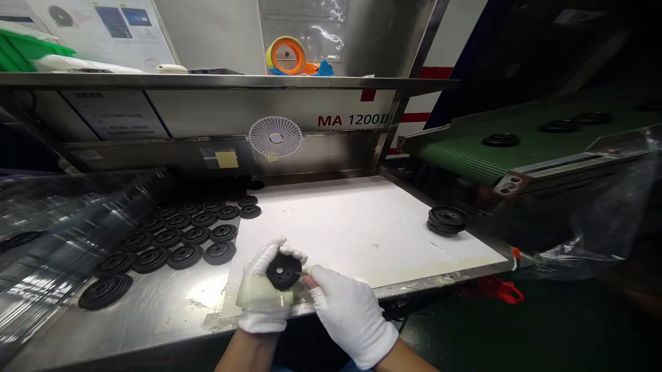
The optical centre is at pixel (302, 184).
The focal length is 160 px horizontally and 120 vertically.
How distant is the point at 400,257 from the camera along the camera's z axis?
344mm

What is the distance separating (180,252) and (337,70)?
2.602ft

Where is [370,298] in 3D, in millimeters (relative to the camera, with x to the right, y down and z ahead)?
(96, 214, 229)

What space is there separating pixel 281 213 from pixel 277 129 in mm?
316

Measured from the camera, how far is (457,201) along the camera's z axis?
2.876 feet

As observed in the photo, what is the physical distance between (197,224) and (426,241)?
0.58 m

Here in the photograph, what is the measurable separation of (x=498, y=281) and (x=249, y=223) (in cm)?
59.8

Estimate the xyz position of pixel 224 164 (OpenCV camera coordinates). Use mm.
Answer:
(-305, -99, 631)

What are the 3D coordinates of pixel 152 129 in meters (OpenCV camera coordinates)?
(-0.508, -0.244, 0.548)

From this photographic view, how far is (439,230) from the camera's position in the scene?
1.286ft

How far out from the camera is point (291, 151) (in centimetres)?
50.4

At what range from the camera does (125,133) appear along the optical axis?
548 millimetres

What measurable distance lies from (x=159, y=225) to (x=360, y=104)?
2.769 feet

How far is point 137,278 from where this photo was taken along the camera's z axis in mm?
312

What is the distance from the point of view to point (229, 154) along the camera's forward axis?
607 millimetres

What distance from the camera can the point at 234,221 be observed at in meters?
0.45

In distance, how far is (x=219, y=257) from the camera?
0.34 m
